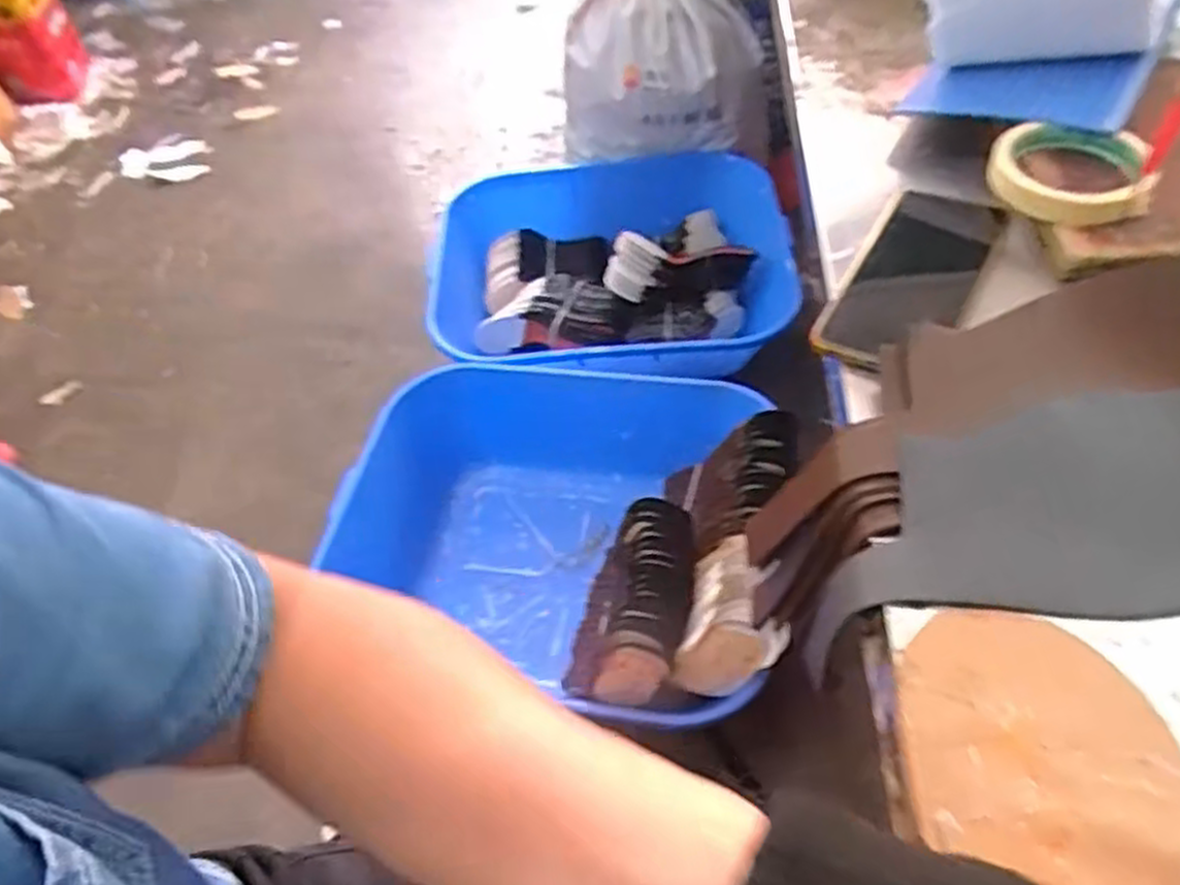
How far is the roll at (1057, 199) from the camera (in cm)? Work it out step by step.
Edges: (985, 166), (1157, 184)
Physical size ≈ 10.8 cm
Size in the image = √((1157 - 985)² + (184 - 166)²) = 173 px
Focal length ≈ 820 px
Distance from the camera = focal length × physical size / size in the image = 820 × 10.8 / 173 = 51.2 cm
